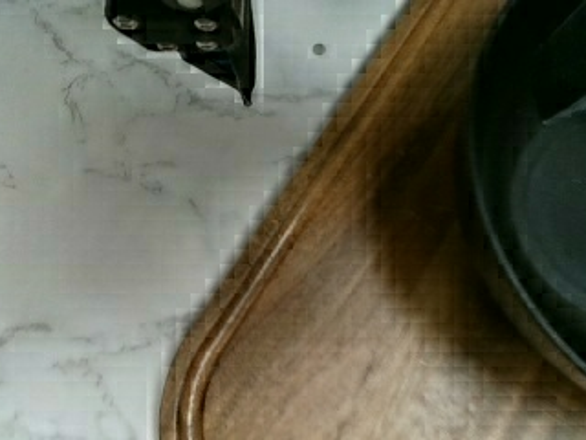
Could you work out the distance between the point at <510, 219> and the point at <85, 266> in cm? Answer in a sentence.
The distance from the point at <510, 219> to the point at <85, 266> is 17.6 centimeters.
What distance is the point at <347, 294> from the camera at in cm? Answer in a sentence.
Along the camera's viewing axis, the point at <347, 294> is 22.3 centimeters out.
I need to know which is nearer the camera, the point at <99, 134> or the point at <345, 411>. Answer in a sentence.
When the point at <99, 134> and the point at <345, 411> are compared by distance to the camera, the closer is the point at <345, 411>.
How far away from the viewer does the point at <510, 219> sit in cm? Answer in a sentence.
The point at <510, 219> sits 22.6 centimeters from the camera.
